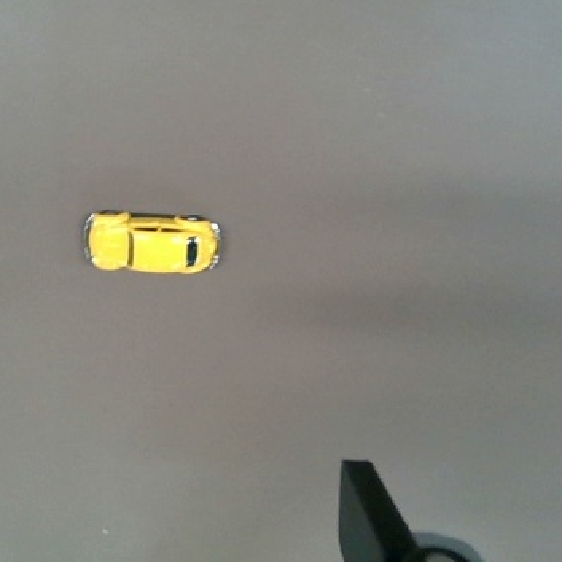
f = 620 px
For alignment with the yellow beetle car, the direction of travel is left.
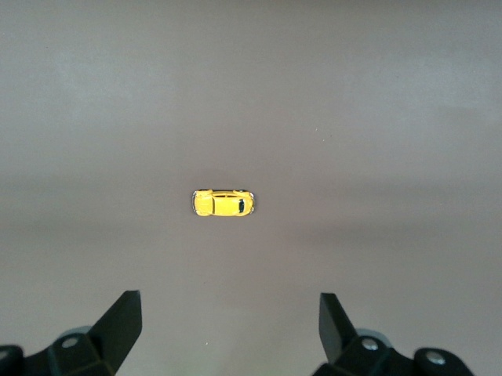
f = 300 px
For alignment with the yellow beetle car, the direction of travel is left.
